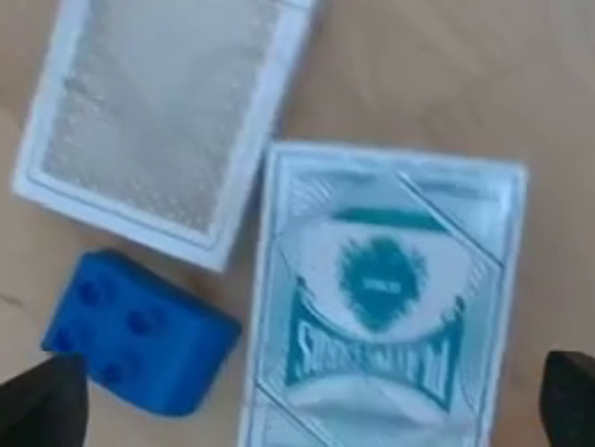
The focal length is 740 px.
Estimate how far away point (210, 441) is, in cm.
22.4
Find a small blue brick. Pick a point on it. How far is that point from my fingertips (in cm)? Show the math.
Where the fingertips would meet: at (311, 380), depth: about 10.9 cm
Small blue brick: at (153, 338), depth: about 20.4 cm
Ahead = object depth - fingertip depth = 20.4 - 10.9 = 9.5 cm
Right of the fingertips: about -3.4 cm
Down from the fingertips: about 0.5 cm
Distance = sqrt(ahead^2 + right^2 + down^2) = sqrt(9.5^2 + (-3.4)^2 + 0.5^2) = 10.1 cm
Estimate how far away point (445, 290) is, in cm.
18.5
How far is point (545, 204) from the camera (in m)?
0.195
